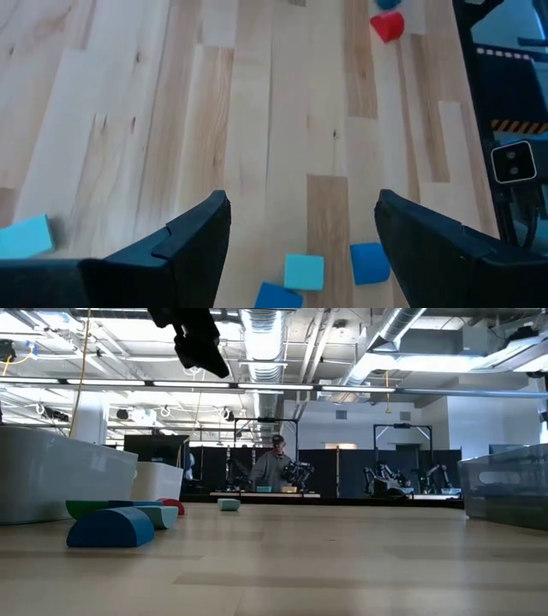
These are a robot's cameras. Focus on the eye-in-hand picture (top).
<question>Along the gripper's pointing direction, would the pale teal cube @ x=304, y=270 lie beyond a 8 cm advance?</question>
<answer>Yes</answer>
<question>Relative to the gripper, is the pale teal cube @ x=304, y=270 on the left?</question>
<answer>No</answer>
